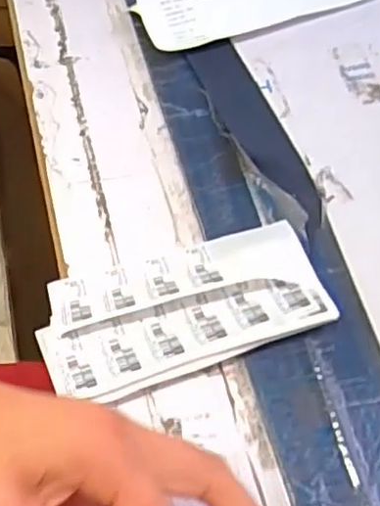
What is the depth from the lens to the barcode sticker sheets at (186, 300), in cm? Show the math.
Edge pixels: (43, 358), (309, 258)
Actual size across the line of sight ≈ 16.3 cm
Size in pixels = √((309 - 43)² + (358 - 258)²) = 284 px
Focal length ≈ 630 px
Depth = focal length · actual size / size in pixels = 630 · 16.3 / 284 = 36.2 cm
